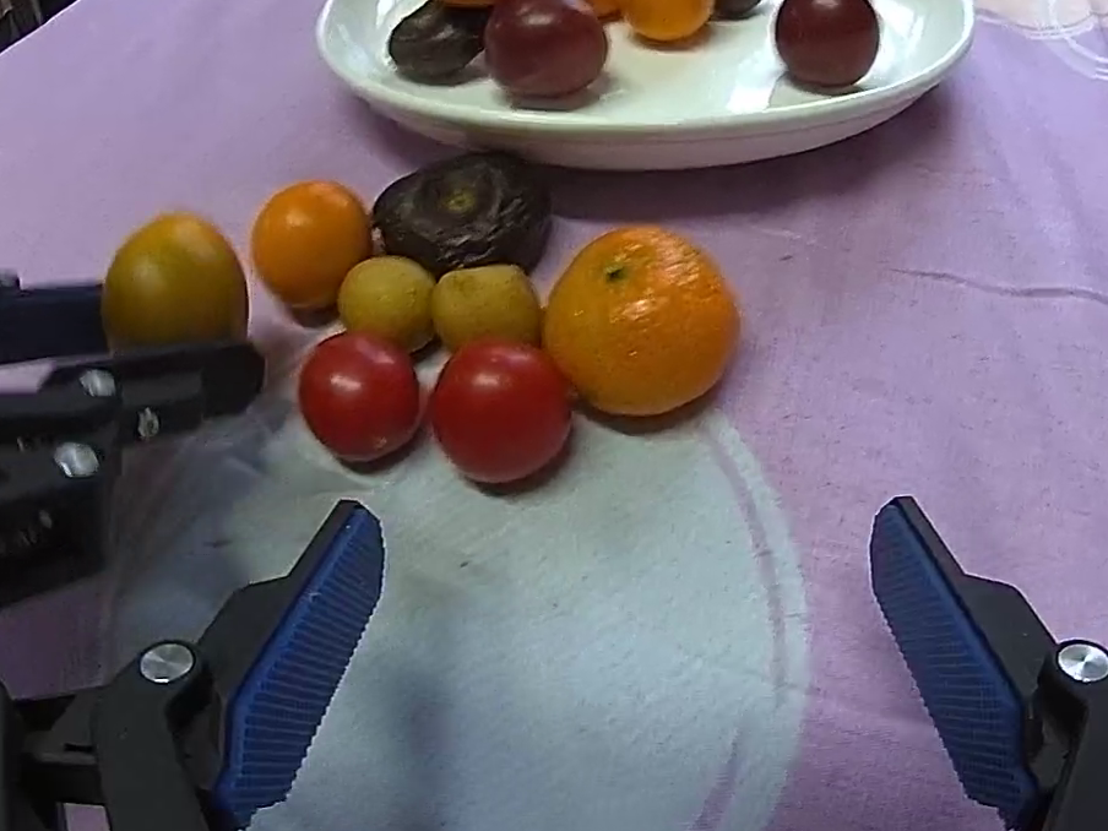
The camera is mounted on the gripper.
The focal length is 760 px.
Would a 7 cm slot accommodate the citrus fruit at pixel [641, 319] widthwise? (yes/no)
yes
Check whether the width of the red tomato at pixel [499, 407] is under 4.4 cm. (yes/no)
yes
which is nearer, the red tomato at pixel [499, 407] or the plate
the red tomato
